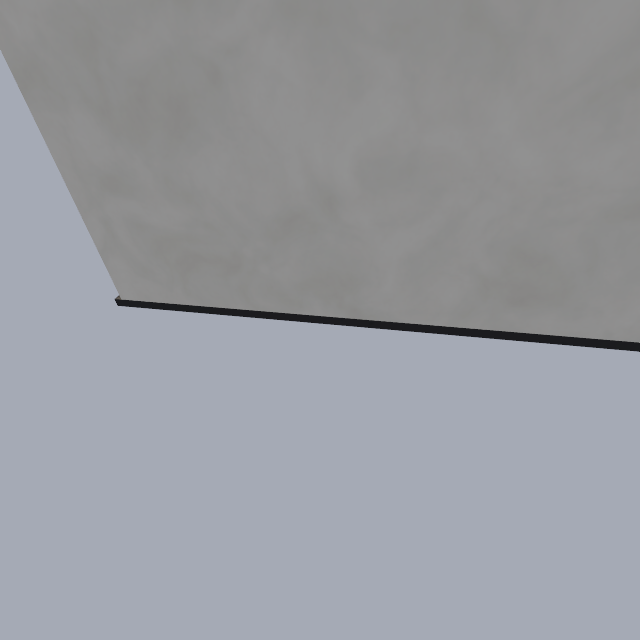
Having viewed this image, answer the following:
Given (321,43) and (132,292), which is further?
(132,292)

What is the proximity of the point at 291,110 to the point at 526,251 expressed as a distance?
104.5 cm

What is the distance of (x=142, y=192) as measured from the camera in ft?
5.14

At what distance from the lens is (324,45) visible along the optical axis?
1.10 metres

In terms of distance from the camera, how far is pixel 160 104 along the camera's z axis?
1.32 m

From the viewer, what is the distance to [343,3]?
3.393 feet

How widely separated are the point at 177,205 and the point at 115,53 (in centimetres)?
55.8

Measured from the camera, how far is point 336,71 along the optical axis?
1138 mm

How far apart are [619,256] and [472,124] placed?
29.81 inches

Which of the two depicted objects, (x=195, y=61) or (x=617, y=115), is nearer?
(x=617, y=115)

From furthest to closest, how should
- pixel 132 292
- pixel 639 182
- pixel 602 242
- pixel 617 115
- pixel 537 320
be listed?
pixel 132 292 → pixel 537 320 → pixel 602 242 → pixel 639 182 → pixel 617 115

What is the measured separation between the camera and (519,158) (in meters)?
1.17

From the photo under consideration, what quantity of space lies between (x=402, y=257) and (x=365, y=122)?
1.781 feet

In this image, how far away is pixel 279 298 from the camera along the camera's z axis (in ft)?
5.77

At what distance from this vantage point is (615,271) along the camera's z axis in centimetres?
132.2

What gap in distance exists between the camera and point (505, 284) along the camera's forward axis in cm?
145.0

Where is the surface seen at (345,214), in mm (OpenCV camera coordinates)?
(106, -438, 1421)

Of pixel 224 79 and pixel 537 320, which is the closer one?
pixel 224 79

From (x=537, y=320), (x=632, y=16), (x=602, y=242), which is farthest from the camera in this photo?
(x=537, y=320)

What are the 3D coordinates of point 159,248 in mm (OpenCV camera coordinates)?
(-815, -363, 1737)

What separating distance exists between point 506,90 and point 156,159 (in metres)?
1.34

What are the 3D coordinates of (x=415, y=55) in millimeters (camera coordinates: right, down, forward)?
(299, -827, 1070)

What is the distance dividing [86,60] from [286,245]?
1.00m
